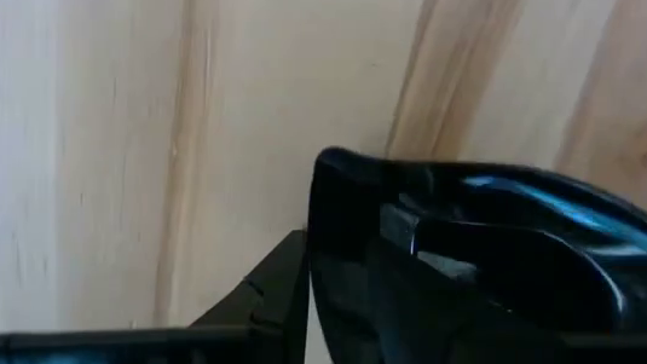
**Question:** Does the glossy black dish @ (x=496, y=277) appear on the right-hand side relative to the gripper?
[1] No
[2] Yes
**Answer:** [2] Yes

